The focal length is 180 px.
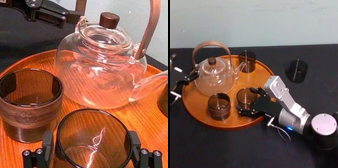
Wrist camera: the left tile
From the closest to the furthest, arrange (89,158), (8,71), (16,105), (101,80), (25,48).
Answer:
(16,105)
(89,158)
(101,80)
(8,71)
(25,48)

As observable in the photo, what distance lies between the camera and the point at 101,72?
22.3 centimetres

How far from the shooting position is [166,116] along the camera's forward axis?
27.6 cm

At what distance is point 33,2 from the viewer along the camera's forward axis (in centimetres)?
23.5

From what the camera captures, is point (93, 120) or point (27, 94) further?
point (27, 94)

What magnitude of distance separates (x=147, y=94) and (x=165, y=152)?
0.246ft

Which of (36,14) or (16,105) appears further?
(36,14)

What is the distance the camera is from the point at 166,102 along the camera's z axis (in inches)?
10.69

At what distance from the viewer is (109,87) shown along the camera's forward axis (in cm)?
23.0

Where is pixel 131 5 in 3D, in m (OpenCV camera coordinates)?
(0.127, -0.209, 0.478)

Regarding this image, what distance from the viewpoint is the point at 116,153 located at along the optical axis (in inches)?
7.10

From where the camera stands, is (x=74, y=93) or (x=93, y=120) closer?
(x=93, y=120)

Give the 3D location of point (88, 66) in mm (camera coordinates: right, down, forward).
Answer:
(6, -22, 225)

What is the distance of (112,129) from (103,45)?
0.333 feet

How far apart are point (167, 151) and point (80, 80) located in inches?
5.50

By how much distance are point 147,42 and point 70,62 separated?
0.314 ft

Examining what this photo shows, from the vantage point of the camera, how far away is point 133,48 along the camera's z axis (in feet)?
0.745

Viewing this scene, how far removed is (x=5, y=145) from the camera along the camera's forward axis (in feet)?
0.645

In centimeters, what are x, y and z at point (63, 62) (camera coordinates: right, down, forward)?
(-2.6, -2.7, 23.7)

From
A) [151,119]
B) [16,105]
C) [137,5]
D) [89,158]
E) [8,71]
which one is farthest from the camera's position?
[137,5]

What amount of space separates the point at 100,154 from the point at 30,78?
4.75 inches

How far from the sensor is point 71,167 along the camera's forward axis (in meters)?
0.151
